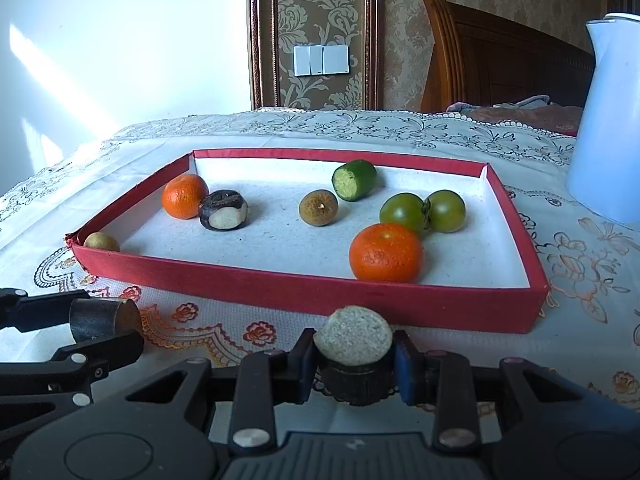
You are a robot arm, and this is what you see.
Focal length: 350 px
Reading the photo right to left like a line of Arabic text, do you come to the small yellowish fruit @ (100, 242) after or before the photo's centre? After
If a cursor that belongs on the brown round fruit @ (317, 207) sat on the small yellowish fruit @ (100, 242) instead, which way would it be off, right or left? Left
